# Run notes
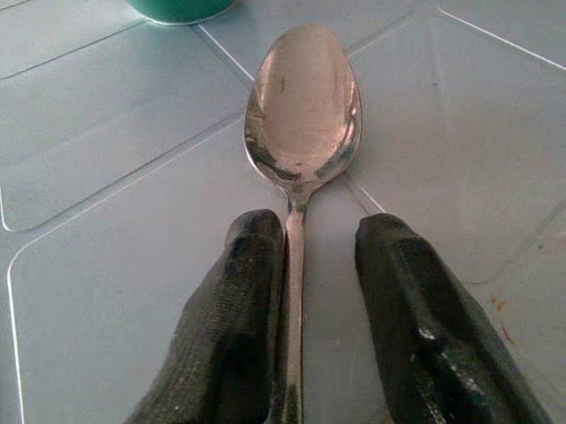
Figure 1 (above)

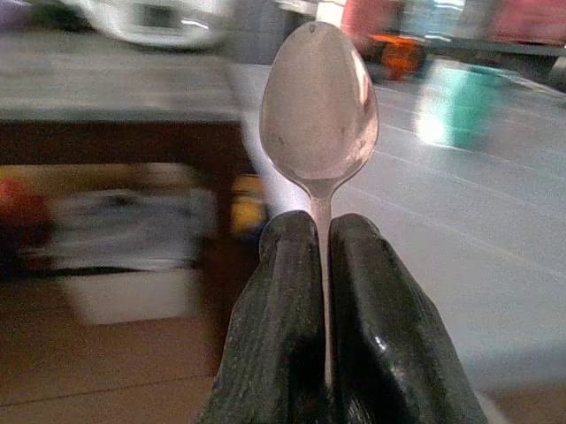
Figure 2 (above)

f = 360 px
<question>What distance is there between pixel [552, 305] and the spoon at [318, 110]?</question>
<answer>The distance is about 0.228 m.</answer>
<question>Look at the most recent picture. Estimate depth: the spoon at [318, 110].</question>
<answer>0.121 m from the camera.</answer>
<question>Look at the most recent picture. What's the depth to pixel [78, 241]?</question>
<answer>Close to 0.892 m.</answer>
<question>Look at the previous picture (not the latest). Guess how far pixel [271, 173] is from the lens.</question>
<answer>Roughly 0.122 m from the viewpoint.</answer>
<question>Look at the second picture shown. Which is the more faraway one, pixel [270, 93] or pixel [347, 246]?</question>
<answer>Pixel [270, 93] is further.</answer>
